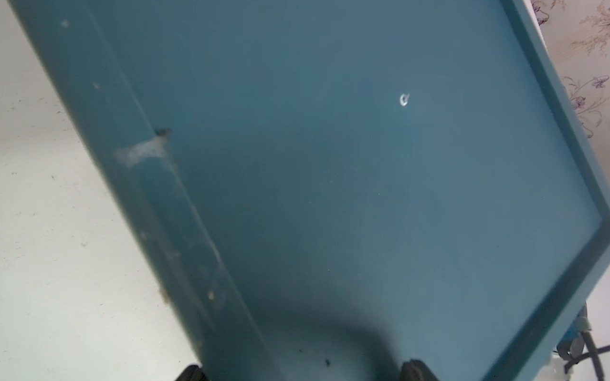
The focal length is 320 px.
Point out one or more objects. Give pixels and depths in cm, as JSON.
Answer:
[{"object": "blue cabinet", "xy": [324, 137], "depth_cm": 10.6}]

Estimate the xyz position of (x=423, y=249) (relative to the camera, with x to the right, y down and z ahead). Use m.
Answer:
(0.043, 0.020, 0.116)

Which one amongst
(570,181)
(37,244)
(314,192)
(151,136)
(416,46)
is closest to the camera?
(151,136)

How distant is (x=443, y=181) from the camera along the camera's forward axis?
126mm

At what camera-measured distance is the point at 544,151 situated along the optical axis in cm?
16.0

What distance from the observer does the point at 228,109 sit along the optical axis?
0.300ft

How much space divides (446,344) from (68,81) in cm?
13.2

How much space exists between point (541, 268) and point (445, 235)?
0.059 metres

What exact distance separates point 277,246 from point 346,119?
4.8 centimetres

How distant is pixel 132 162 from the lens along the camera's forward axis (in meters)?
0.072

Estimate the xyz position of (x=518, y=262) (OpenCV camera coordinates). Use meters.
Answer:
(0.091, 0.029, 0.135)

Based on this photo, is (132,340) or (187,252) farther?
(132,340)

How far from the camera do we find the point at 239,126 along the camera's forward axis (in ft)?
0.302

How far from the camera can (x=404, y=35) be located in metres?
0.132

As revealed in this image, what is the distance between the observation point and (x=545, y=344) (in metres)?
0.127

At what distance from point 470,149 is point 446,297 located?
0.196 ft

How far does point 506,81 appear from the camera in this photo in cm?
15.7

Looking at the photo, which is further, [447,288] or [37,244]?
[37,244]
